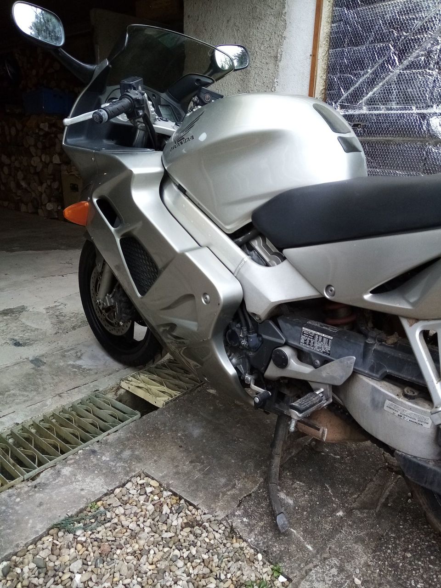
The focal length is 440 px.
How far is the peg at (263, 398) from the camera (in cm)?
112.6
